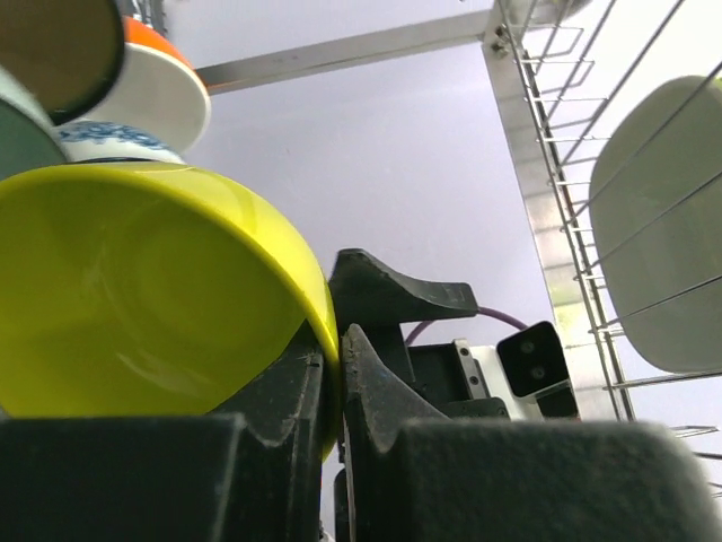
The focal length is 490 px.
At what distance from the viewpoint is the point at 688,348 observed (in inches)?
7.27

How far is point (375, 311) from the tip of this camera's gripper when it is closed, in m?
0.134

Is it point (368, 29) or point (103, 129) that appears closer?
point (103, 129)

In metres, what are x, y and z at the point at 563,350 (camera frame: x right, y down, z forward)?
(0.123, 0.048, 0.299)

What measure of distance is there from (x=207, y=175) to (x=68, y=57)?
0.339 feet

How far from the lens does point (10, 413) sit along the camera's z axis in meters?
0.138

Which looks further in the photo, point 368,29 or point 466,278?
point 368,29

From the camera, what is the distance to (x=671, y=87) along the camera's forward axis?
0.578 ft

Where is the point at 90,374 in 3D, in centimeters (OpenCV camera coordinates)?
(-9.1, 3.5, 15.9)

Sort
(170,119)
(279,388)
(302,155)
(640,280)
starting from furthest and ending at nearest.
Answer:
(302,155) → (170,119) → (640,280) → (279,388)

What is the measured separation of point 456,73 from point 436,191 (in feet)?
0.648

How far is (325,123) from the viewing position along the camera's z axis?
768 mm

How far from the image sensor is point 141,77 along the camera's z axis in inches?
10.53

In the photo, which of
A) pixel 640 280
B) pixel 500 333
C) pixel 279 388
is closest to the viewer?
pixel 279 388

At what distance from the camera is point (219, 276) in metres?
0.165

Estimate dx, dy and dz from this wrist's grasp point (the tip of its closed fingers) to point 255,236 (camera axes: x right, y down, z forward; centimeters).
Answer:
(-1.5, -2.7, -4.1)

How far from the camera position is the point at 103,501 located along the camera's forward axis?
30mm

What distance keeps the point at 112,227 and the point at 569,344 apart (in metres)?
0.250

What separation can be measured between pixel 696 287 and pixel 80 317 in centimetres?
20.9

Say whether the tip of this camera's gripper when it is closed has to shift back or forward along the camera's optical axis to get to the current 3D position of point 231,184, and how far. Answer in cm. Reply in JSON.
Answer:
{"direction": "back", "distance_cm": 2.0}

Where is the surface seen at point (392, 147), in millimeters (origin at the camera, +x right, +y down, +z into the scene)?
(48, -191, 762)

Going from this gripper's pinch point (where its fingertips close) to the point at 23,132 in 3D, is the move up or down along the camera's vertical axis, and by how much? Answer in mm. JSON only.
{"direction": "up", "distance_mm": 61}

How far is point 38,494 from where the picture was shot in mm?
30

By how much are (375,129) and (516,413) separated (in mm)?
560

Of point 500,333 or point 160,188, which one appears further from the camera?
point 500,333

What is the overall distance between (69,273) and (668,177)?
0.692 ft

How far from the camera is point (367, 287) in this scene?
0.852 ft
